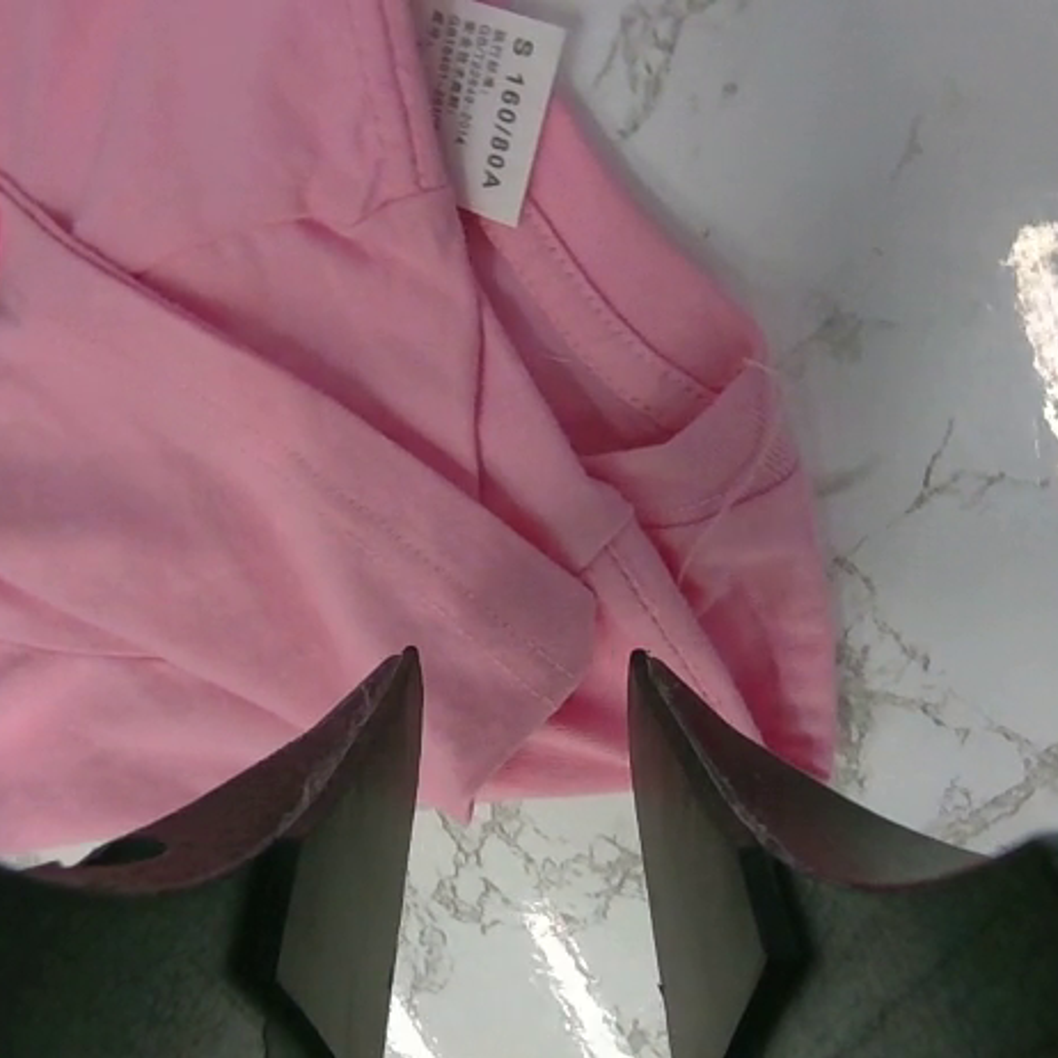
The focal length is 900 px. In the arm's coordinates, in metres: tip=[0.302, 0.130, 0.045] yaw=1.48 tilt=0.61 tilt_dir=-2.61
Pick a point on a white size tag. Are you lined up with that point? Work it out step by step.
White size tag: at (504, 115)
Going straight down, the gripper lands at: (552, 640)
Gap right in the picture ≈ -0.014 m
Gap up in the picture ≈ 0.087 m
Picture right, in the arm's axes = (cos(yaw), sin(yaw)) = (cos(1.48), sin(1.48)) = (0.091, 0.996)
Picture up, in the arm's axes = (-sin(yaw), cos(yaw)) = (-0.996, 0.091)
Move = gap right * picture right + gap up * picture up = -0.014 * (0.091, 0.996) + 0.087 * (-0.996, 0.091) = (-0.088, -0.006) m
Target = tip + move = (0.302, 0.130) + (-0.088, -0.006) = (0.214, 0.124) m
Length of the move = sqrt((-0.088)^2 + (-0.006)^2) = 0.088 m
Lined up (within 0.02 m)? 0.088 >= 0.02, so no
